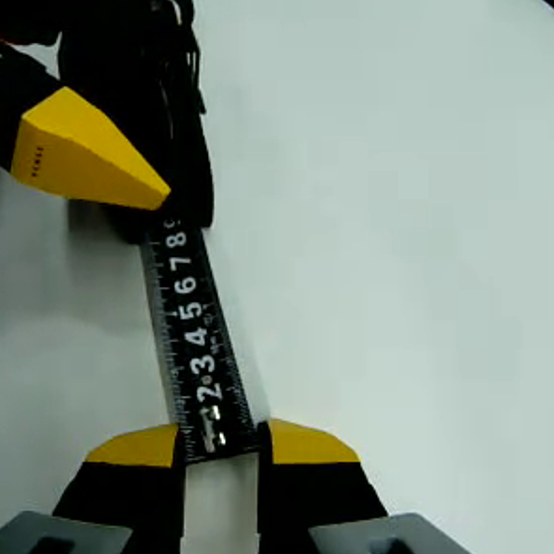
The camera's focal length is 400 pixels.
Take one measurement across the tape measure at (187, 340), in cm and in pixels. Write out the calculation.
Actual span: about 2.3 cm
Endpoints: (158, 348), (227, 330)
Span in the image = sqrt((227 - 158)^2 + (348 - 330)^2) = 71 px
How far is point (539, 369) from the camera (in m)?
0.114
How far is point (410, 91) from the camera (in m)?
0.189
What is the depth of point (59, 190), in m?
0.117
